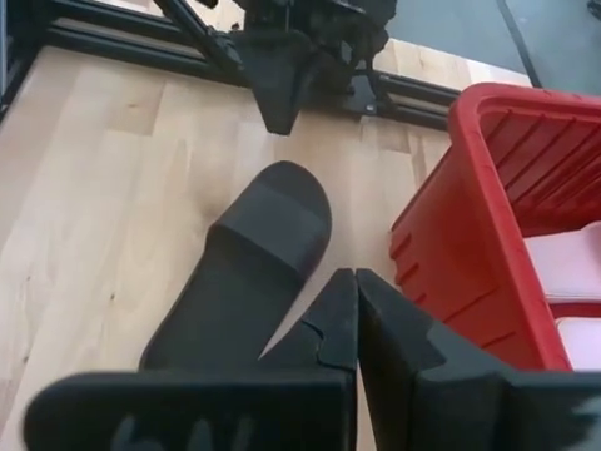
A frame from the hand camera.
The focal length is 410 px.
<question>What's the distance to the black slide located at (248,269) from the camera position in centimeters? Return JSON.</question>
<answer>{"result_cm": 37.5}</answer>
<question>How far is the point at (314,204) from me, looking through this camera in centimeters? Return JSON.</question>
<answer>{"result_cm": 42.3}</answer>
<question>Give me the direct distance from the black slide located at (248,269) to the point at (314,204). (Unit: centimeters) Return JSON.</question>
<answer>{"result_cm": 10.0}</answer>
<question>Compare the point at (415,147) with the point at (393,345): which one is closer to the camera? Return JSON.</question>
<answer>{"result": "point at (393,345)"}</answer>
